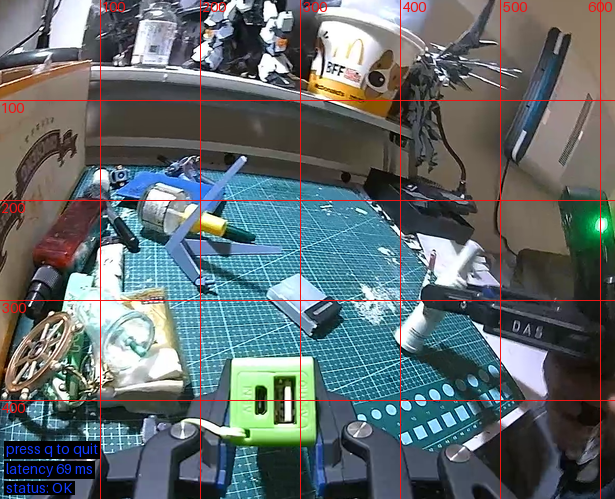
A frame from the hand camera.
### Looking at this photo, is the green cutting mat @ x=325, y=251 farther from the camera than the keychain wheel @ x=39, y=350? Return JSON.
{"result": true}

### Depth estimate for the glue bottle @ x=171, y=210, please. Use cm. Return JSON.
{"result_cm": 26.2}

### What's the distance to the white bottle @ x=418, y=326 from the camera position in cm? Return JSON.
{"result_cm": 25.1}

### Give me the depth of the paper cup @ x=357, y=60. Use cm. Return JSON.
{"result_cm": 38.8}

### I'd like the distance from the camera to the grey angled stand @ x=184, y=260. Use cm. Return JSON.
{"result_cm": 26.6}

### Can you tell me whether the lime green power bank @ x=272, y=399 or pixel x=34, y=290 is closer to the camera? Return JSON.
{"result": "lime green power bank @ x=272, y=399"}

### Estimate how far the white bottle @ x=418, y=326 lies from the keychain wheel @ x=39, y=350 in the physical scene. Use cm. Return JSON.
{"result_cm": 27.2}

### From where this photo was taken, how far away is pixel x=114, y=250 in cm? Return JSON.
{"result_cm": 23.4}

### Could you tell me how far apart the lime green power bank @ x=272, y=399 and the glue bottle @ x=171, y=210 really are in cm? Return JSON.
{"result_cm": 22.2}

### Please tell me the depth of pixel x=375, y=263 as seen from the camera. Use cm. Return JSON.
{"result_cm": 37.5}

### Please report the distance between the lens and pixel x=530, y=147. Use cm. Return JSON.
{"result_cm": 74.0}

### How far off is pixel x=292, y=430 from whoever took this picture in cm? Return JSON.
{"result_cm": 7.7}

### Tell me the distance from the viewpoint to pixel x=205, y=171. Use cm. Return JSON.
{"result_cm": 44.6}

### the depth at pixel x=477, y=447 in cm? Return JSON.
{"result_cm": 19.7}

